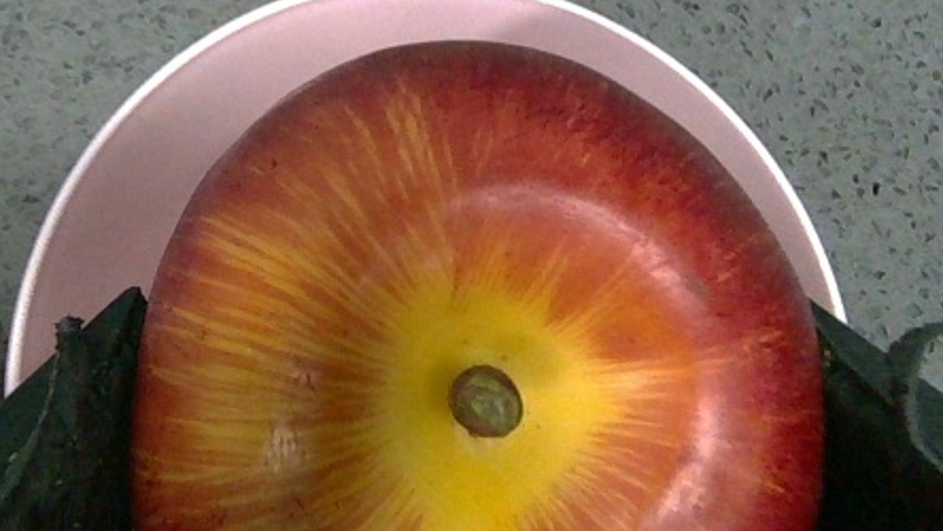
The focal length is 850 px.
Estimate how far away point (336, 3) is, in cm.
13.1
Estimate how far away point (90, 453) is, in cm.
7.5
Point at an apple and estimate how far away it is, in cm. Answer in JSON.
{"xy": [478, 402], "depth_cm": 7.4}
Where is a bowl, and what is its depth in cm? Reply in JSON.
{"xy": [126, 194], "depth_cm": 12.1}
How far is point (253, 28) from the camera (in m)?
0.13
